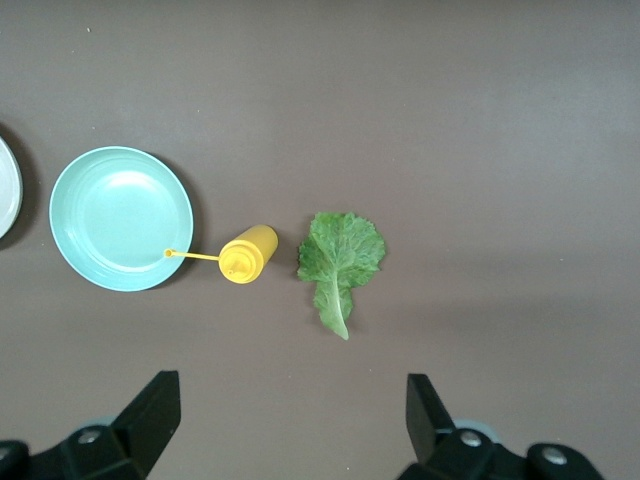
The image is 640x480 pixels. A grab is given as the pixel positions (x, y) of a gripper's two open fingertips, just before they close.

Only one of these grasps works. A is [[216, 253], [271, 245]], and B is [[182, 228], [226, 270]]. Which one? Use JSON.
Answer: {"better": "A", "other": "finger_hits_object"}

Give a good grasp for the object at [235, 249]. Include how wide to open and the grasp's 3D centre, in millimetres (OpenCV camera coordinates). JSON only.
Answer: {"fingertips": [[224, 235], [266, 280]], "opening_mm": 66, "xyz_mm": [-84, 18, 426]}

